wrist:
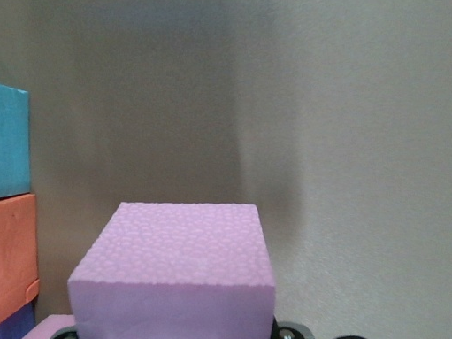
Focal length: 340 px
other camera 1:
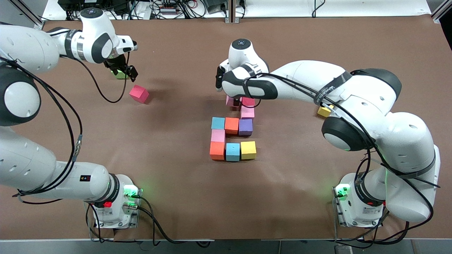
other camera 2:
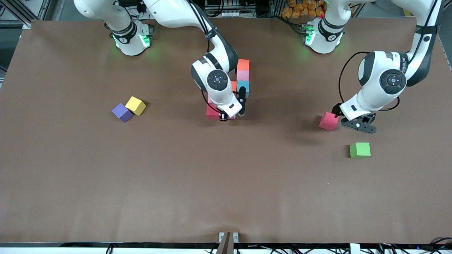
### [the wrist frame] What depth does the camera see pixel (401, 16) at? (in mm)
176

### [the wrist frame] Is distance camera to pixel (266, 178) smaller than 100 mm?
Nope

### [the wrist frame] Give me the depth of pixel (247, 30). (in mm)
182

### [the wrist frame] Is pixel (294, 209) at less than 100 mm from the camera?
Nope

